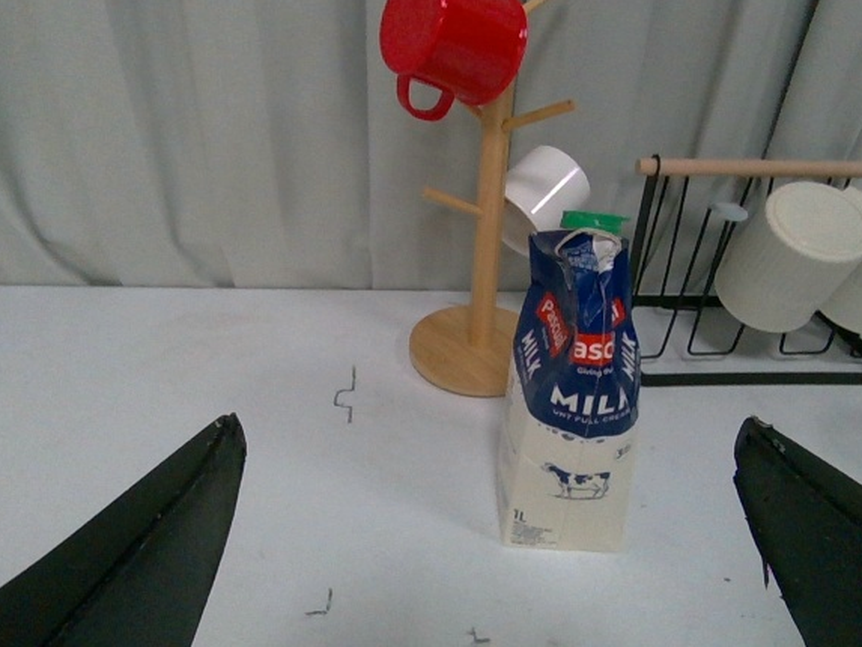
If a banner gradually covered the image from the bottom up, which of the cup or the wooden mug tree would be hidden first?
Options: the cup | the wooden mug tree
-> the wooden mug tree
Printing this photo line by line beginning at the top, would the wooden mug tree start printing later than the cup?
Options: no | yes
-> yes
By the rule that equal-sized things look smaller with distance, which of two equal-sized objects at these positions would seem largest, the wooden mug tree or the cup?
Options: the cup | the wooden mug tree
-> the cup
